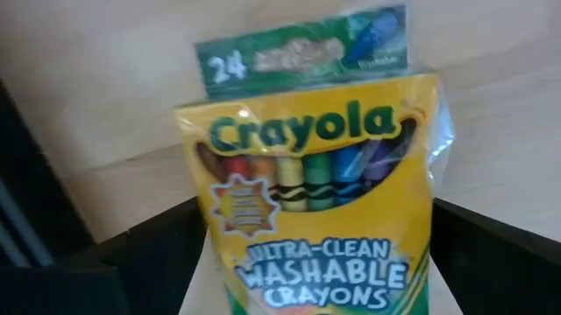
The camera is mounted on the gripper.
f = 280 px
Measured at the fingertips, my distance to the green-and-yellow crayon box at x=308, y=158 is 1.5 inches.
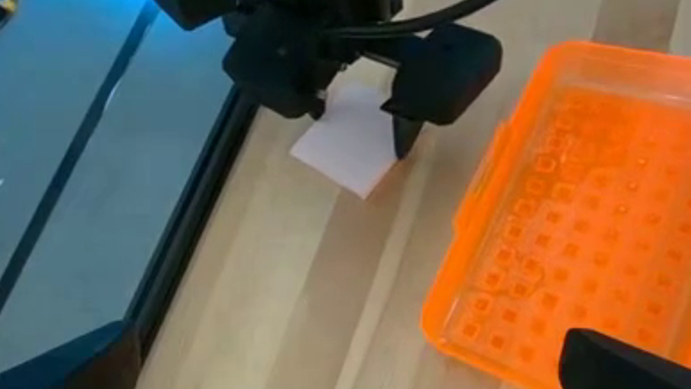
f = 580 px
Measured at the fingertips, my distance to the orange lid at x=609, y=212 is 11.7 inches.
